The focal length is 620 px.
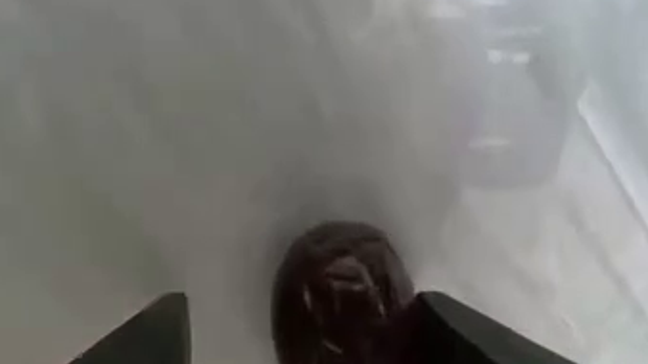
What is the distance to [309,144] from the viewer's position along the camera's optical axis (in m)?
0.114

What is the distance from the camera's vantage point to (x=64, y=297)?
12.0cm

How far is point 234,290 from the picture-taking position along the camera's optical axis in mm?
124

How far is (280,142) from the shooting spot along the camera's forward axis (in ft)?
0.370

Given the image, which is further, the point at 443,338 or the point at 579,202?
the point at 579,202

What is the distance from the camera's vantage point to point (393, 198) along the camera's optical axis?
0.394ft

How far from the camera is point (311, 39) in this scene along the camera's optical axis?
0.106m

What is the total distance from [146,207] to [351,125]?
0.041m

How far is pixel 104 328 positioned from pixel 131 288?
0.47 inches

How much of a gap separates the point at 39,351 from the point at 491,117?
10.3 cm

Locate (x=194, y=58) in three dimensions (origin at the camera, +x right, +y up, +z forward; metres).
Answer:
(-0.022, 0.021, 0.105)

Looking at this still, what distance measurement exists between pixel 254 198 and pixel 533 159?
0.052m

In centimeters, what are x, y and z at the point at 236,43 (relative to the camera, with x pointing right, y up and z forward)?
(-1.5, 2.3, 10.5)

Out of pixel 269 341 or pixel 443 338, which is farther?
pixel 269 341

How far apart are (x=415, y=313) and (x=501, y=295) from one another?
3.6 centimetres

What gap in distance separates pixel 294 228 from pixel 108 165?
1.46 inches

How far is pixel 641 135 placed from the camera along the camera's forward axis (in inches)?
4.76

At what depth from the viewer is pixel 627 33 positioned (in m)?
0.113

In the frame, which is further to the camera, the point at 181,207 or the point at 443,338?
the point at 181,207

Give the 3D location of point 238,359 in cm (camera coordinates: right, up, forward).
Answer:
(-1.9, -3.8, 13.1)

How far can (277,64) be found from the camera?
10.7 centimetres
